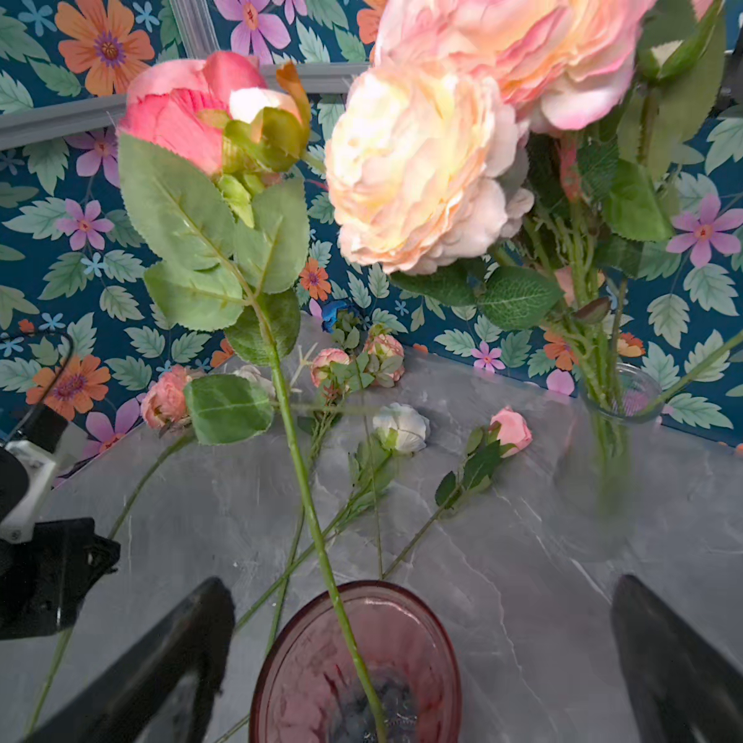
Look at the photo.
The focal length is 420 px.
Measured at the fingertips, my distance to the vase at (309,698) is 16.8 cm.
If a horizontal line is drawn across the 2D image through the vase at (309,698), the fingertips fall above it.
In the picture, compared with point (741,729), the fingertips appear higher.
